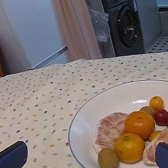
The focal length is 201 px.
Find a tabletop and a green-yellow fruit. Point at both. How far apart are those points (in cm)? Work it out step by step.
Tabletop: pixel (36, 106), depth ~ 44.4 cm
Green-yellow fruit: pixel (108, 159), depth ~ 23.3 cm
Gap across the image ~ 15.3 cm
Depth gap = 44.4 - 23.3 = 21.1 cm
Straight-line distance = sqrt(gap across the image**2 + depth gap**2) = sqrt(15.3**2 + 21.1**2) = 26.1 cm
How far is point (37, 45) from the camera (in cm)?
114.3
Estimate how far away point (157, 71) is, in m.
0.441
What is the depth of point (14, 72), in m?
1.240
